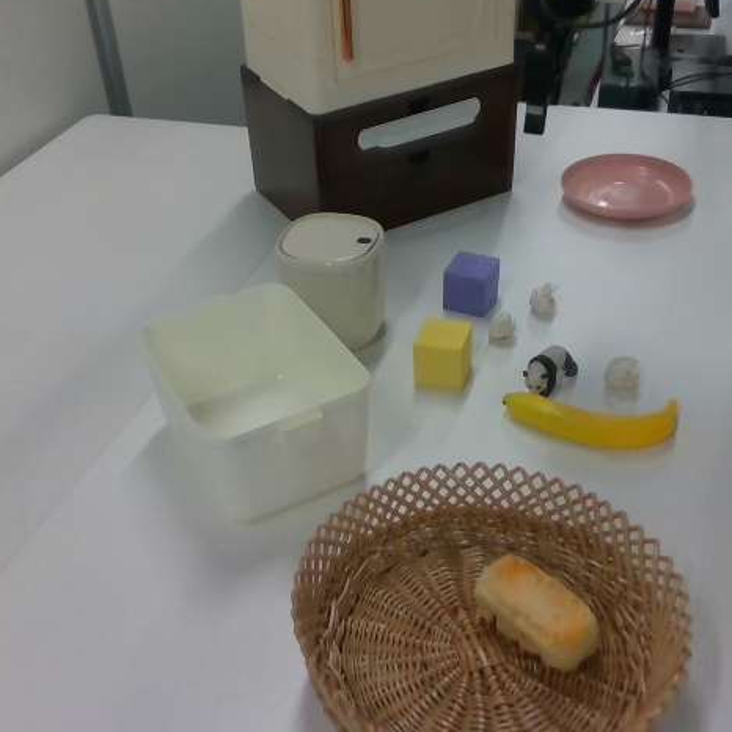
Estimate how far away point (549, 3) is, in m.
0.941
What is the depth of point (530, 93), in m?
0.976
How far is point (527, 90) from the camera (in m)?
0.971
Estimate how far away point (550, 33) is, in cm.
95.9
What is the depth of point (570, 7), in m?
0.941
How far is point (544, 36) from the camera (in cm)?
96.4
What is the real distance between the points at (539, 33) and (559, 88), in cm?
11.8
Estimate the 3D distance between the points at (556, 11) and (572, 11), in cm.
1.6
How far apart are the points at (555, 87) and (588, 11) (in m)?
0.122
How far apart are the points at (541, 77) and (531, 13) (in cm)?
6.5
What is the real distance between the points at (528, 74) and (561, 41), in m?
0.056
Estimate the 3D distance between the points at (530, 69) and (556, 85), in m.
0.122
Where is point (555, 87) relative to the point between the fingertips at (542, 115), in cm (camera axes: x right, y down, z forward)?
1.7, -3.5, 1.4
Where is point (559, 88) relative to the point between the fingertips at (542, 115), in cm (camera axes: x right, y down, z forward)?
2.2, -3.3, 1.3
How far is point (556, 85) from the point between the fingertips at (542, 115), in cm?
4.3
